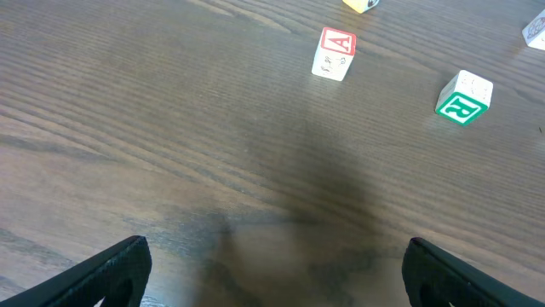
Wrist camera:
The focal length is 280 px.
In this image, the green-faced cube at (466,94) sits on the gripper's right.
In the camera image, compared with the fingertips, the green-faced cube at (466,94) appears higher.
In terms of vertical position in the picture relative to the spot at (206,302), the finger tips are further up.
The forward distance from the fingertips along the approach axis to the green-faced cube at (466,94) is 15.5 centimeters.
